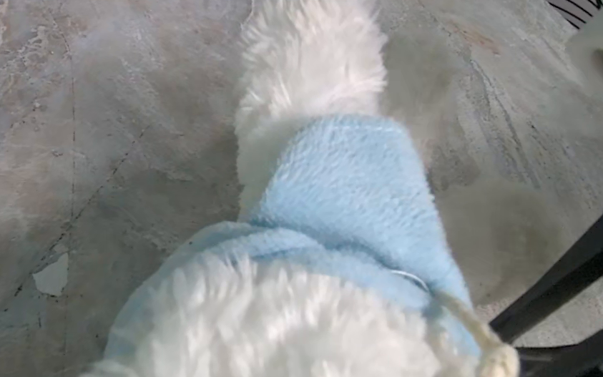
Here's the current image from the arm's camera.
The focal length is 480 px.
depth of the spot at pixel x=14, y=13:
0.298 m.
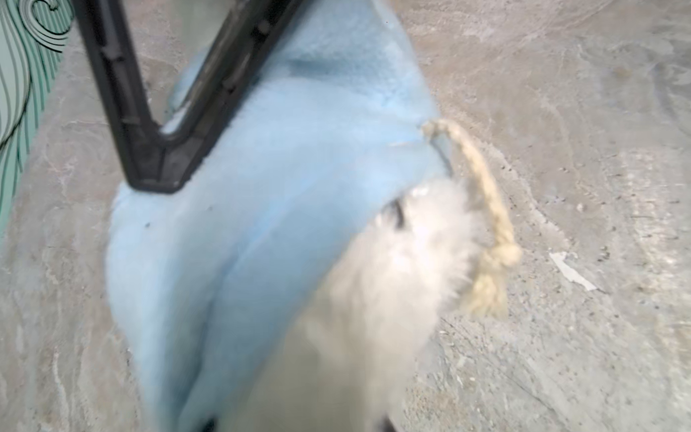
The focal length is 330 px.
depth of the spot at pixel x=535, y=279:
0.198 m.
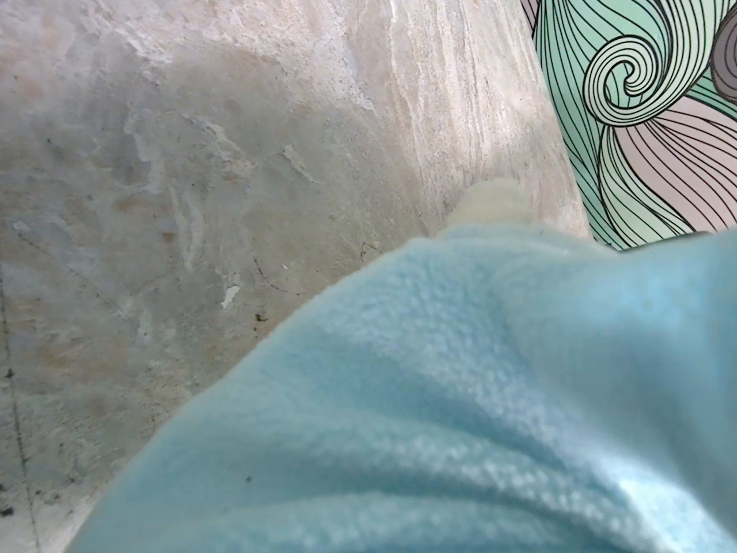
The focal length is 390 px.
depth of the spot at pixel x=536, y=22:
0.573 m.
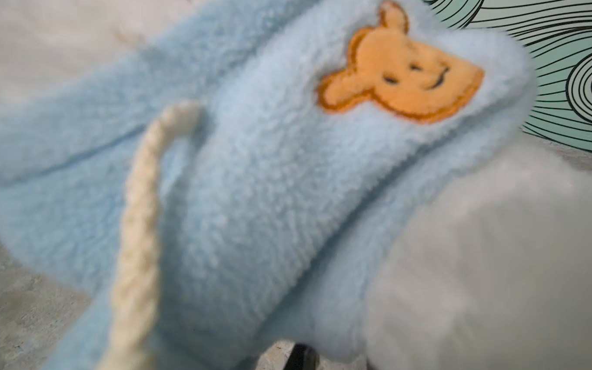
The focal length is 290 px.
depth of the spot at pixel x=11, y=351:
0.268 m.
